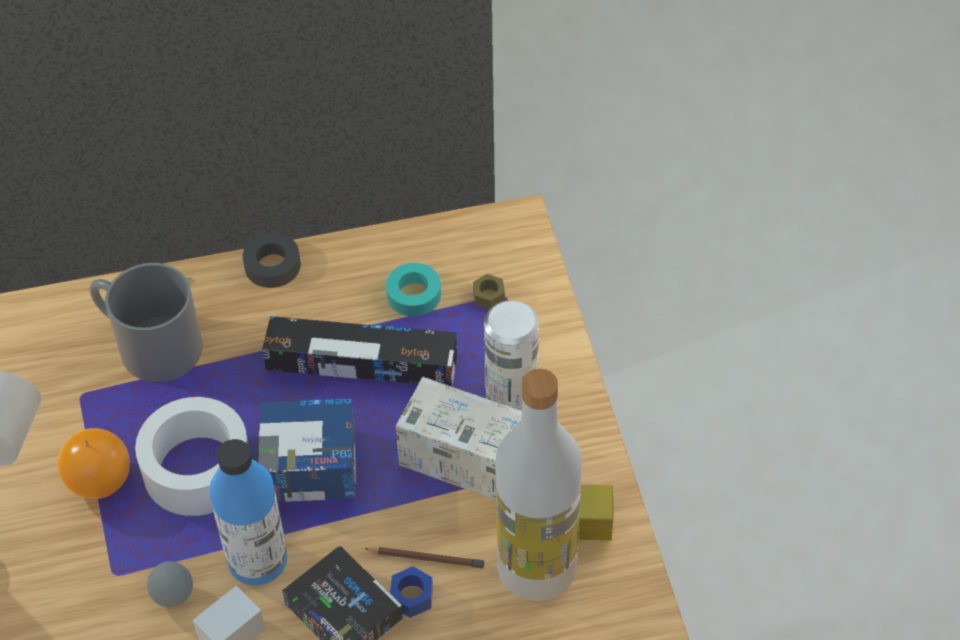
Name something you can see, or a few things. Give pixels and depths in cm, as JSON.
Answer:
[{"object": "cube", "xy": [596, 512], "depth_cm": 172.9}, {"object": "nut", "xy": [485, 285], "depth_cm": 193.9}]

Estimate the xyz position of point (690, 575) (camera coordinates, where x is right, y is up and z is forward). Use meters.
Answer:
(0.311, -0.378, 2.693)

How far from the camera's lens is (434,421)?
5.767 feet

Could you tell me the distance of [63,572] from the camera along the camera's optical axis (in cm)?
174.4

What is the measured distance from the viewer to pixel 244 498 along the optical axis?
162.2 centimetres

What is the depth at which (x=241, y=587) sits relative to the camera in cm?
173.1

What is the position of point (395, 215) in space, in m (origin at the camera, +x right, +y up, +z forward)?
(-0.113, 0.140, 2.437)

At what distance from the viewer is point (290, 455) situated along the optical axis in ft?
5.756

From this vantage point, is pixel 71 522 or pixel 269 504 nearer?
pixel 269 504

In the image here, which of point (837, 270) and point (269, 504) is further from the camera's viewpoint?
point (837, 270)

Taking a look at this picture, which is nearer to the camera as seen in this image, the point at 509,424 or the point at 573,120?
the point at 509,424

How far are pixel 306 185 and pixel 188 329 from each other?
1.779ft

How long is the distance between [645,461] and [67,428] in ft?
3.891

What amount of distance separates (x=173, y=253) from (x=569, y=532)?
3.081 feet

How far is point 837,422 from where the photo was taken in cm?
285.3

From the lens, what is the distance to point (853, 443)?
111.38 inches

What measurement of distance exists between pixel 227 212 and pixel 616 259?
897mm

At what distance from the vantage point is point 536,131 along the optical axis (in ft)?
10.635
